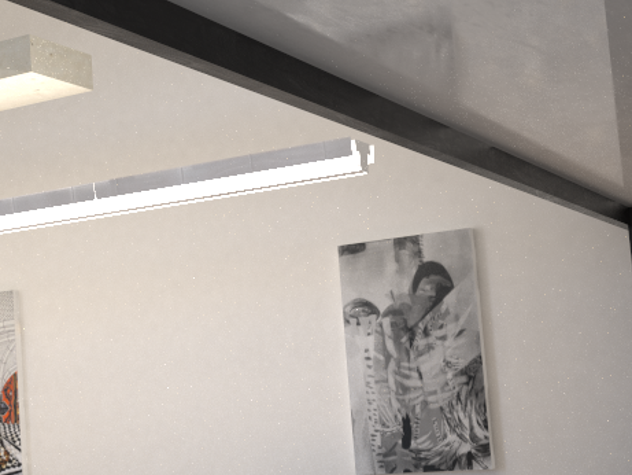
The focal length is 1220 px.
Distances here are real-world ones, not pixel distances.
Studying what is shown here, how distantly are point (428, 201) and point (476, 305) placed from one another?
0.60 metres

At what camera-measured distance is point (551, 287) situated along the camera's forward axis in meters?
5.85

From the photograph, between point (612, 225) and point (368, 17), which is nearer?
point (368, 17)

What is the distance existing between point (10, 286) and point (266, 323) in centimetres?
179

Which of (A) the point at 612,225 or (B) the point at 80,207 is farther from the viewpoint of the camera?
(A) the point at 612,225

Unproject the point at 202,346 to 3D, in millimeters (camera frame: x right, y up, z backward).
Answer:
(-630, -604, -6717)

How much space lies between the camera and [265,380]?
6523mm

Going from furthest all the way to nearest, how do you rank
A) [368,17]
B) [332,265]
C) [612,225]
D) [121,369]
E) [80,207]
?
1. [121,369]
2. [332,265]
3. [612,225]
4. [80,207]
5. [368,17]

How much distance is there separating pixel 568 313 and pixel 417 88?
3.15m

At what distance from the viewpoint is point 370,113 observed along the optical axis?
2869 mm

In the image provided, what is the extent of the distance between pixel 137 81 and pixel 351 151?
9.26 feet

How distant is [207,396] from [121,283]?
863 mm

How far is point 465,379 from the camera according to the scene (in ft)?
19.6

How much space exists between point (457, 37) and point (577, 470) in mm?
3693

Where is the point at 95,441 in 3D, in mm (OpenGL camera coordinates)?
(-1274, -1176, -6995)

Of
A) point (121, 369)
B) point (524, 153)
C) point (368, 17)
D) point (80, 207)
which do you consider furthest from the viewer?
point (121, 369)

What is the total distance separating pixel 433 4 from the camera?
2.26 m

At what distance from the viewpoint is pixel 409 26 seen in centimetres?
239

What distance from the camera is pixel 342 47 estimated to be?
2494 millimetres

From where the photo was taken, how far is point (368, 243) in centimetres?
626

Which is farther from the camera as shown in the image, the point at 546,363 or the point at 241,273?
the point at 241,273

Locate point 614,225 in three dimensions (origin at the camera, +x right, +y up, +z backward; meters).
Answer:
(1.41, 0.05, -5.74)

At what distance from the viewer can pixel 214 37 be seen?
2.25 m
